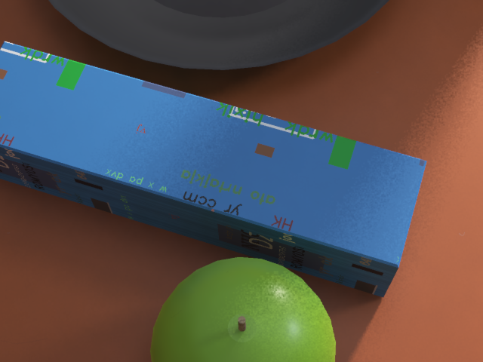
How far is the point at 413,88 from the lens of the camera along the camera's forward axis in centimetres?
38.2

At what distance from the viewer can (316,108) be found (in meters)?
0.378

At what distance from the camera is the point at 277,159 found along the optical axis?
322mm

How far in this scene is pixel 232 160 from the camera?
323 mm

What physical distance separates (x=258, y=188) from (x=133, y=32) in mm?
108

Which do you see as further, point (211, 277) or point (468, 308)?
point (468, 308)

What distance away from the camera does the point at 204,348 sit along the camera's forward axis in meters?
0.271

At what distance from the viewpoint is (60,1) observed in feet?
1.232

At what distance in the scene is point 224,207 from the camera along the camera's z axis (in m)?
0.314

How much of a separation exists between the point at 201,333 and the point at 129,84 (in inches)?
4.60

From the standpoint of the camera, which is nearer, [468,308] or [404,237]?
[404,237]

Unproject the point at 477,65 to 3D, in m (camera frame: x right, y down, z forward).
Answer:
(0.112, -0.055, 0.386)

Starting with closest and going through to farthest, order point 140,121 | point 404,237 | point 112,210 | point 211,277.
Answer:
point 211,277 → point 404,237 → point 140,121 → point 112,210

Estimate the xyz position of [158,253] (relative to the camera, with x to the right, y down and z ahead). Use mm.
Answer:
(-36, 31, 349)

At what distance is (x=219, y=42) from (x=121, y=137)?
79 millimetres

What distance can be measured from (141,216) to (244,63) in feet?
0.265

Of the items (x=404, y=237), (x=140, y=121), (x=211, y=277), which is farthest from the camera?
(x=140, y=121)

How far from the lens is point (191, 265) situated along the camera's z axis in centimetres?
34.7

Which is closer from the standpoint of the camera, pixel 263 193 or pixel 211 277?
pixel 211 277

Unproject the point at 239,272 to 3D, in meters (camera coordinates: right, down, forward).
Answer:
(-0.001, 0.032, 0.286)

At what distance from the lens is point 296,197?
0.316 meters

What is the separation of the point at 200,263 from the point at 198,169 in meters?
0.047
